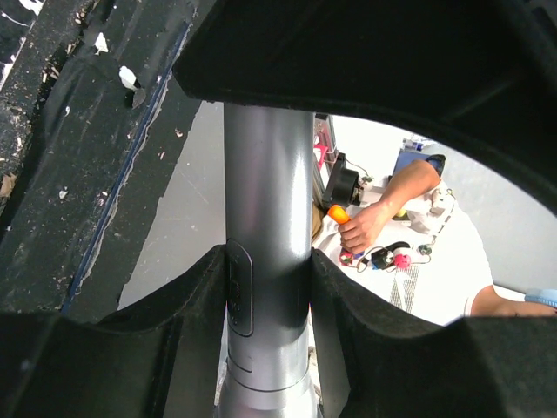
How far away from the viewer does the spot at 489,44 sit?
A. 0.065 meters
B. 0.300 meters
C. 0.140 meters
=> A.
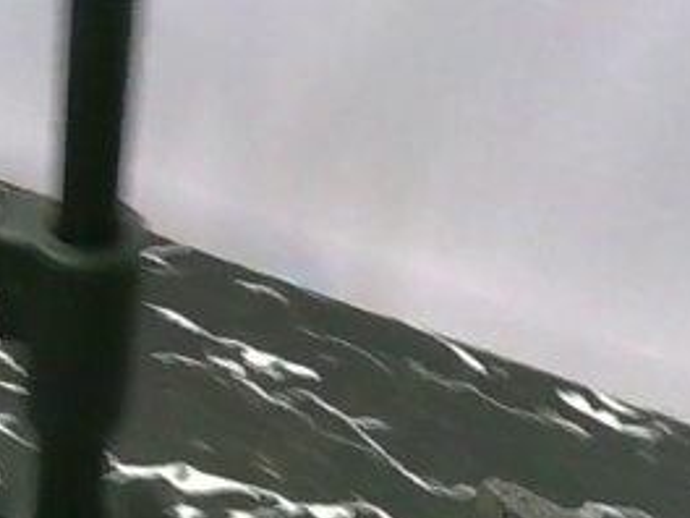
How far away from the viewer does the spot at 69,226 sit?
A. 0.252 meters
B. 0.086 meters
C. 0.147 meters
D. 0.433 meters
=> C.
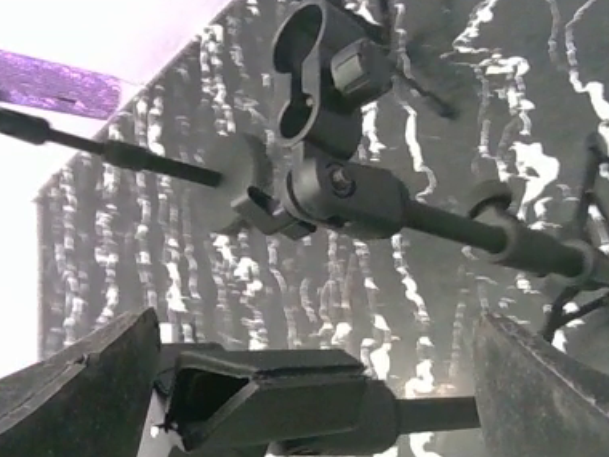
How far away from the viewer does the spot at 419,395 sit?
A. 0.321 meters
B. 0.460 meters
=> B.
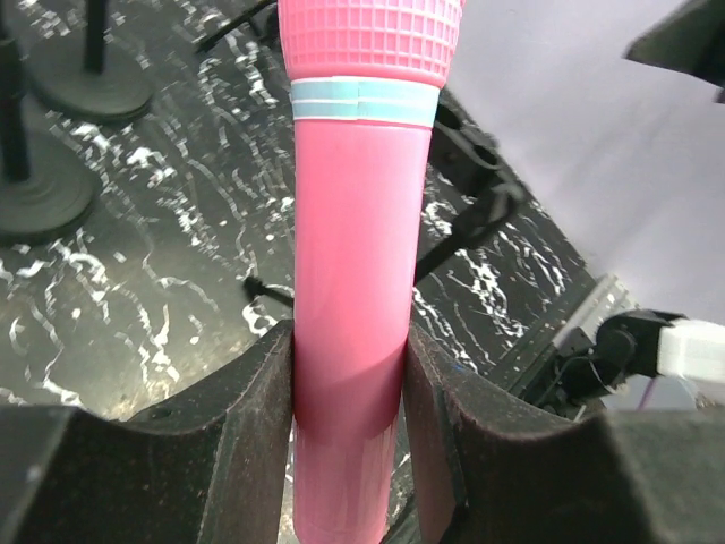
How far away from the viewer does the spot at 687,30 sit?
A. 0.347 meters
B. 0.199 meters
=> A.
